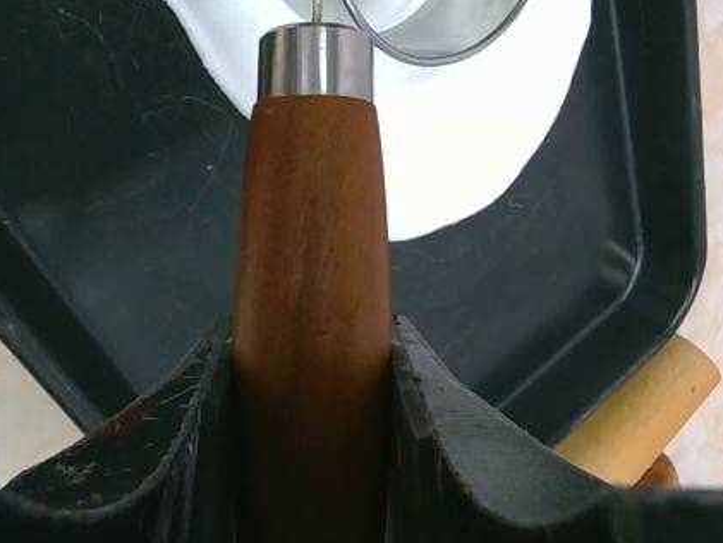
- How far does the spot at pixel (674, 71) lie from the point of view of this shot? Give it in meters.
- 0.278 meters
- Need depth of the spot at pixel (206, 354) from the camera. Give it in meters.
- 0.114 meters
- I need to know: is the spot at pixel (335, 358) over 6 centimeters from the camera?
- Yep
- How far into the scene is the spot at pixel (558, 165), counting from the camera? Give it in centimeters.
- 28.8 centimeters
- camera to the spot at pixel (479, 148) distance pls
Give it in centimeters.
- 24.6 centimeters
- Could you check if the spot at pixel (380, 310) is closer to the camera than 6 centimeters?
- Nope
